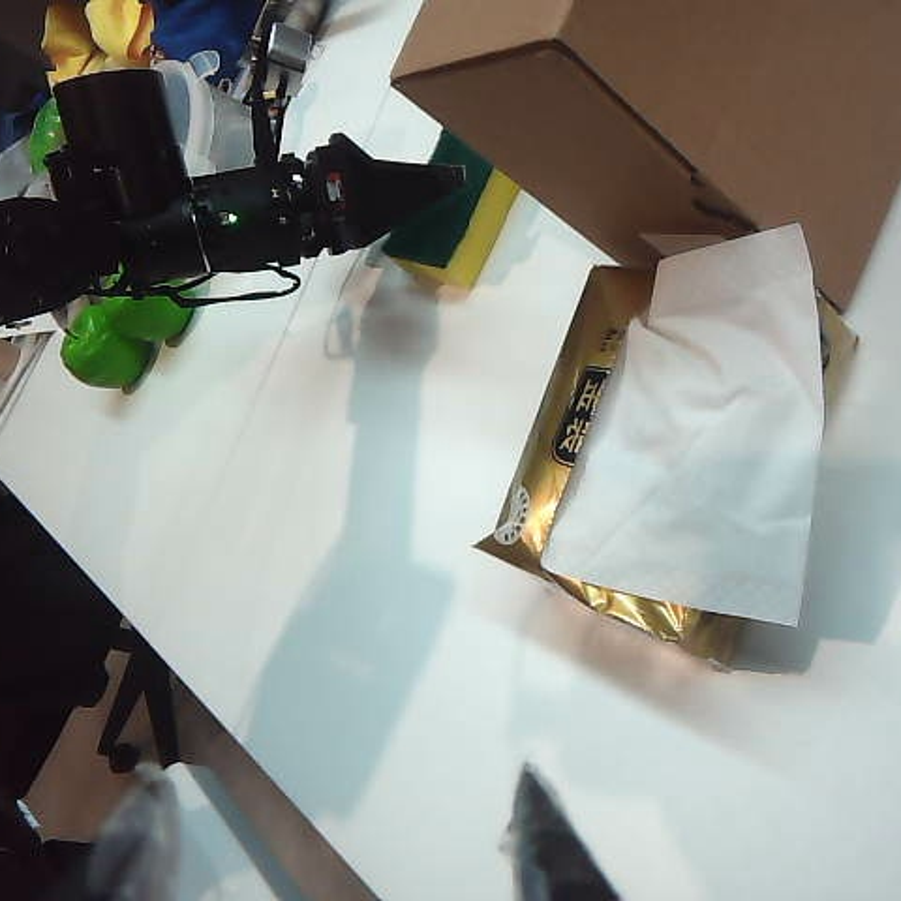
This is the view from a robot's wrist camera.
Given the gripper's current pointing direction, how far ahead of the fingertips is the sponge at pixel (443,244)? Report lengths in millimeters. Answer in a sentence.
Looking down the gripper's axis, the fingertips are behind the sponge at pixel (443,244) by 436 mm.
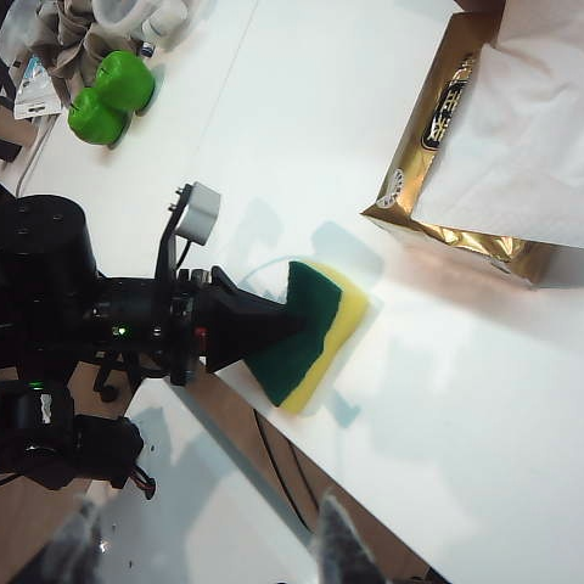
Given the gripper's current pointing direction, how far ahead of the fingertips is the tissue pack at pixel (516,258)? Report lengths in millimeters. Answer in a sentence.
Looking down the gripper's axis, the fingertips are behind the tissue pack at pixel (516,258) by 188 mm.
